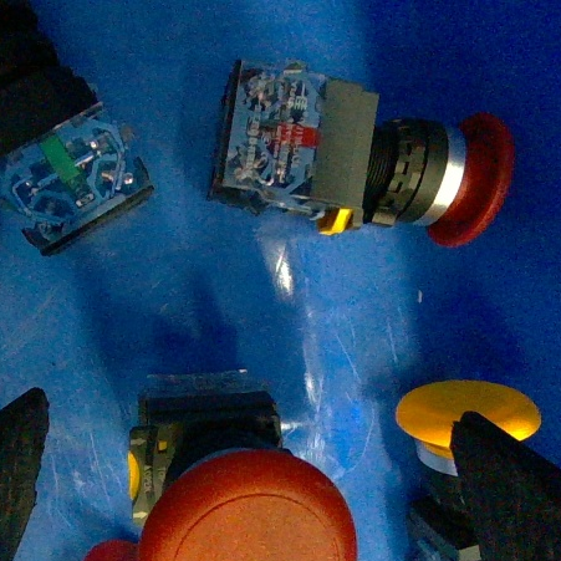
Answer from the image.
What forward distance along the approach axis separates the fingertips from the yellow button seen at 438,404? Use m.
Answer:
About 0.035 meters along the axis.
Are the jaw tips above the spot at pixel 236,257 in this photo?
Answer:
No.
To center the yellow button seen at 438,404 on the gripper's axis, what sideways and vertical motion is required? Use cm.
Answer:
Shift 6.0 centimeters right and 3.0 centimeters down.
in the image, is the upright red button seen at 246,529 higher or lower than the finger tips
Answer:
In the image, the upright red button seen at 246,529 appears lower than the finger tips.
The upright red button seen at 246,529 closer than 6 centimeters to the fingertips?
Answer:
yes
